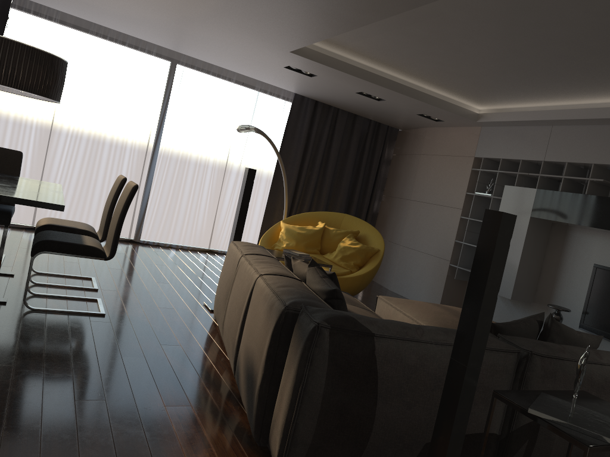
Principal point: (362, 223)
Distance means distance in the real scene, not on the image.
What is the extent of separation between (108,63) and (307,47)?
9.13 feet

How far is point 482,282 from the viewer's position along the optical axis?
192 cm

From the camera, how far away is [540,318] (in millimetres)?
3011

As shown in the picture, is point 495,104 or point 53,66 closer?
point 53,66

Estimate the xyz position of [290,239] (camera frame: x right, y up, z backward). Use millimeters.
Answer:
(-864, -194, -6270)

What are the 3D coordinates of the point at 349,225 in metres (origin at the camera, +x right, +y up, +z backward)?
(-0.16, -0.02, -6.69)

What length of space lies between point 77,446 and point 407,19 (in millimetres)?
3574

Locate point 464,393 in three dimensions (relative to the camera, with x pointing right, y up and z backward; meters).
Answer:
(0.37, -0.63, -1.92)

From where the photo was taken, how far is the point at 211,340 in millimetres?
3719

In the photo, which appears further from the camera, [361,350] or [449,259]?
[449,259]

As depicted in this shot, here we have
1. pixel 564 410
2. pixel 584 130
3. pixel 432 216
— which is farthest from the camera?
pixel 432 216

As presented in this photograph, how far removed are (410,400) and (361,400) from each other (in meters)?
0.22

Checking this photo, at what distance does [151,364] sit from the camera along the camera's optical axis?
3.05 m

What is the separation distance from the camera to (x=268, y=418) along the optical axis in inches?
93.4

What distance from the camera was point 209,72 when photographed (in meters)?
7.20

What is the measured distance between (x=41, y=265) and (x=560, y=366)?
14.6 feet

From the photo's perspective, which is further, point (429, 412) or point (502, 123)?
point (502, 123)

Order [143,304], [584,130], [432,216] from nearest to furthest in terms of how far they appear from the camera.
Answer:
[143,304], [584,130], [432,216]

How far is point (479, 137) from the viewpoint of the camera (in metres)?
6.81

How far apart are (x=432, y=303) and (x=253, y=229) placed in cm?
393

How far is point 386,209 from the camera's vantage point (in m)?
8.55

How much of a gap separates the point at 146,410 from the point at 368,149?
6.37 metres

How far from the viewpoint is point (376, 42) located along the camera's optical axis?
16.1ft
